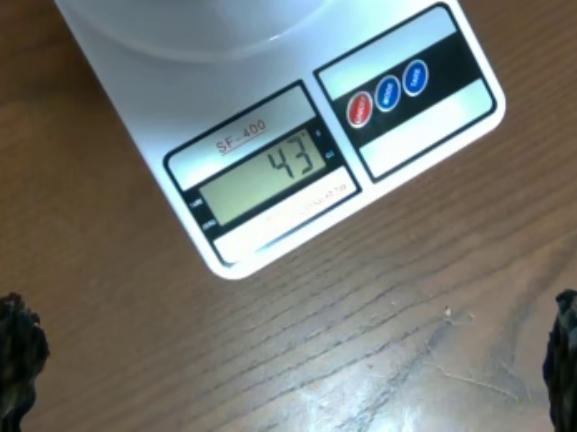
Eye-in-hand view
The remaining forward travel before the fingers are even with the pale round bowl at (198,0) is 0.13 m.
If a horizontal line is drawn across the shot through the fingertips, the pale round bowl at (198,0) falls above it.
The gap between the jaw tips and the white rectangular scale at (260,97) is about 0.14 m.
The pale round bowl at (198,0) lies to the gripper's left.
